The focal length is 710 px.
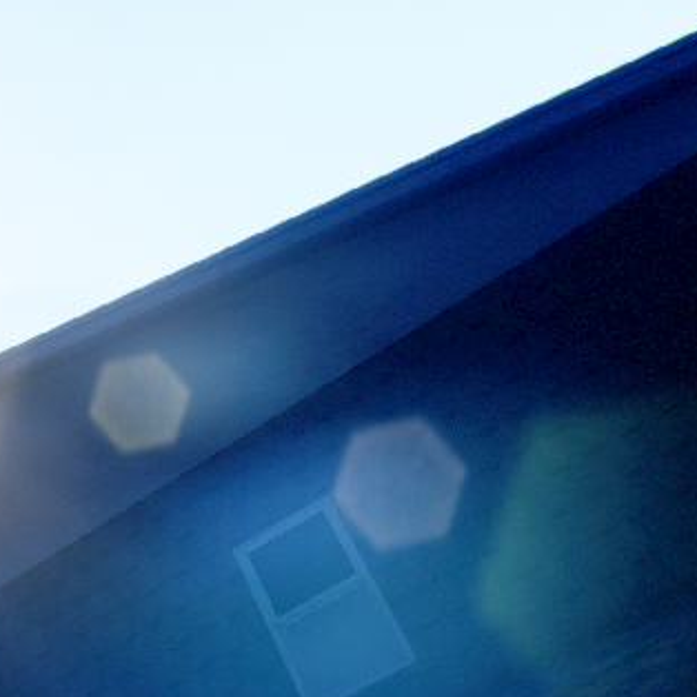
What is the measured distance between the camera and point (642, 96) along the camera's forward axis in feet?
22.4

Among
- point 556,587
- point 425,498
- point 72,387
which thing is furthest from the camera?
point 72,387

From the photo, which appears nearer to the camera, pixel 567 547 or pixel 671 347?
pixel 567 547

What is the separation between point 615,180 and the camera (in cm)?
681

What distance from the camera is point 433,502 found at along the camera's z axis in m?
6.13

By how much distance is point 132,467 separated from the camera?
693cm

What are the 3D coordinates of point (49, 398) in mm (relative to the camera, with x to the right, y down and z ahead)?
(-3288, 532, 7466)

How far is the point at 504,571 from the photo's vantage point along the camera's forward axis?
19.1 ft

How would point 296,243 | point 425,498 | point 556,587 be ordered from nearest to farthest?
point 556,587 < point 425,498 < point 296,243

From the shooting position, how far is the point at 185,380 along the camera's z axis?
23.4 feet

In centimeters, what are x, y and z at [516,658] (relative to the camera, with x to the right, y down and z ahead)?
(131, 243, 556)

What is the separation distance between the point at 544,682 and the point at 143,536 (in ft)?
12.4

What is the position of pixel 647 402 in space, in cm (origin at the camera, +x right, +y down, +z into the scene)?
(235, 46, 606)

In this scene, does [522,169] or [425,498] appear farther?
[522,169]

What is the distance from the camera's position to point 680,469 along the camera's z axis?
5820mm

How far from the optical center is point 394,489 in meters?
6.25

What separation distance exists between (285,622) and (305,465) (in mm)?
1434

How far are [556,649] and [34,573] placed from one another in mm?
4982

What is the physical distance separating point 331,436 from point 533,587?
213 cm

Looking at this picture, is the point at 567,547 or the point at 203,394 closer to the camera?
the point at 567,547

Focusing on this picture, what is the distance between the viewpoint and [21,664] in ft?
21.1

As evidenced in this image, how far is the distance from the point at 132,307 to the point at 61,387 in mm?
1387

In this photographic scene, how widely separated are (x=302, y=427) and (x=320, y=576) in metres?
7.07
